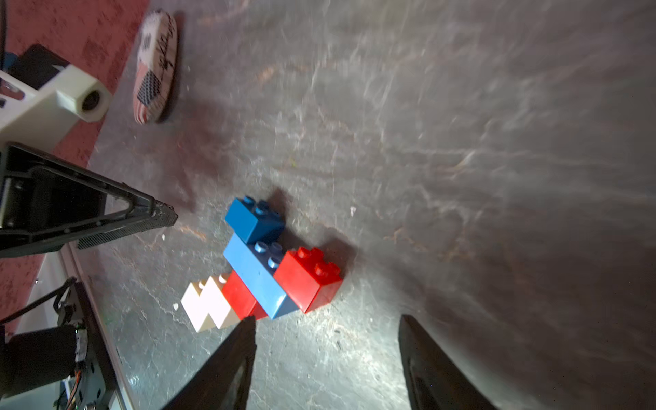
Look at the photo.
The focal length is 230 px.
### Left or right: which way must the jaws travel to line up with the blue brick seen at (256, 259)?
Left, I think.

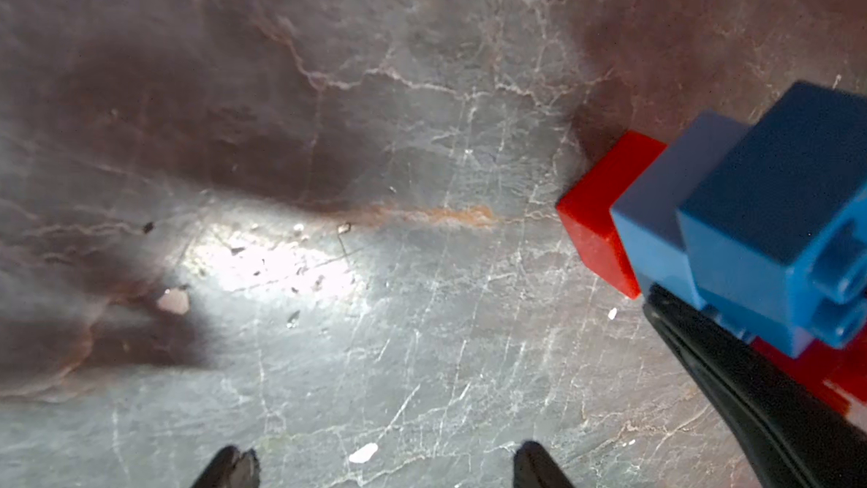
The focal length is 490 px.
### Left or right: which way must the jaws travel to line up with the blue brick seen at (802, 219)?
Right, I think.

